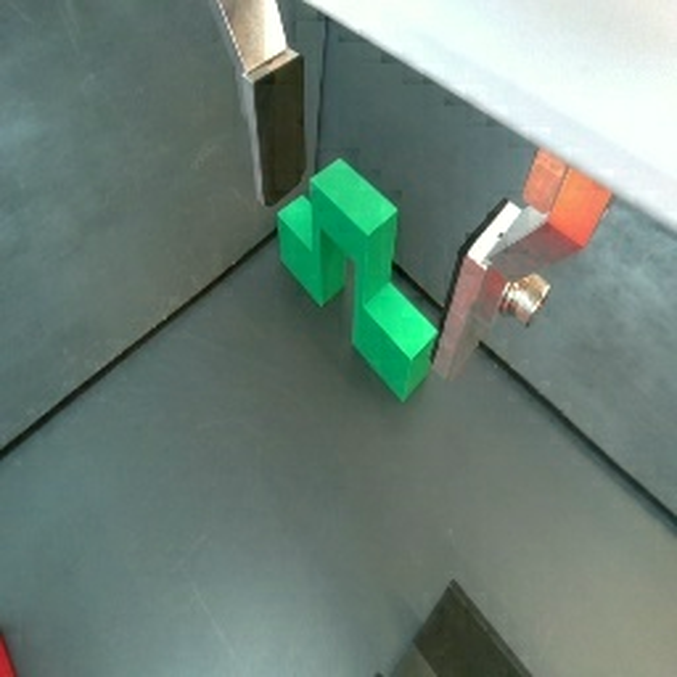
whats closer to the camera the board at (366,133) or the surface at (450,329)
the surface at (450,329)

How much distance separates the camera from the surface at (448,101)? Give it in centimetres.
approximately 36.6 centimetres

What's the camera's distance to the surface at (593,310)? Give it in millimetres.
approximately 310 millimetres

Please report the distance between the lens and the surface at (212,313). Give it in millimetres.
approximately 375 millimetres

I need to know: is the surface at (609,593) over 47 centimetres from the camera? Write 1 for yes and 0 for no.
0

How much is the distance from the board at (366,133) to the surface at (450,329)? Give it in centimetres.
approximately 32.5 centimetres

